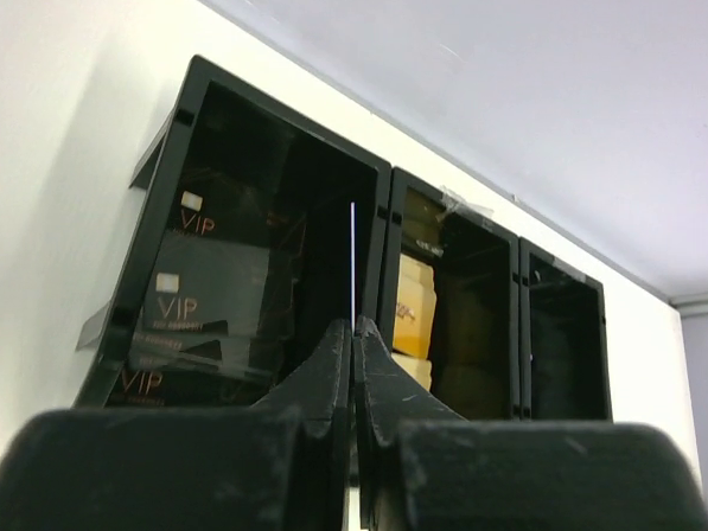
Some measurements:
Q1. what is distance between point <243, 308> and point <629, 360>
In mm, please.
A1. 513 millimeters

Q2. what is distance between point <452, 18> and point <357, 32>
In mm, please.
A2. 67 millimeters

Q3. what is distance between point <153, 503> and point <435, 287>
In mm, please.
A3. 355 millimeters

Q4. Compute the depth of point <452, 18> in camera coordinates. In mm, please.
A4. 313 millimeters

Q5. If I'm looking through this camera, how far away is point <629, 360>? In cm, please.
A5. 56.9 centimeters

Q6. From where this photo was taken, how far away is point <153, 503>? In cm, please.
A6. 3.0 centimeters

